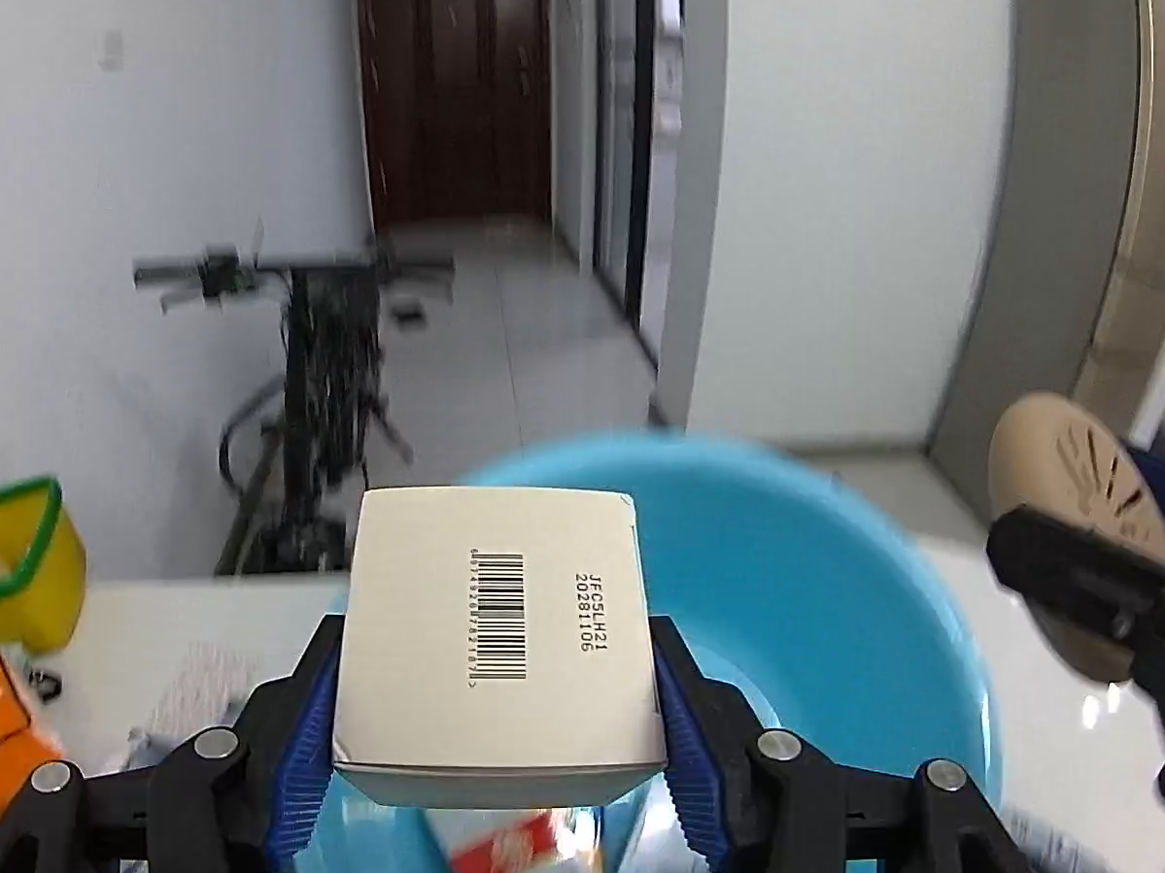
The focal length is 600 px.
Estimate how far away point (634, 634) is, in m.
0.105
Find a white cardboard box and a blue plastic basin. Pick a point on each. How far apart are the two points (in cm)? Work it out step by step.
White cardboard box: at (495, 648), depth ≈ 10.2 cm
Blue plastic basin: at (797, 595), depth ≈ 29.3 cm
Offset across the image ≈ 16.8 cm
Depth offset = 29.3 - 10.2 = 19.1 cm
Total distance = √(offset across the image² + depth offset²) = √(16.8² + 19.1²) = 25.4 cm
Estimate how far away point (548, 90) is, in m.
3.276
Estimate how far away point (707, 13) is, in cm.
103.5
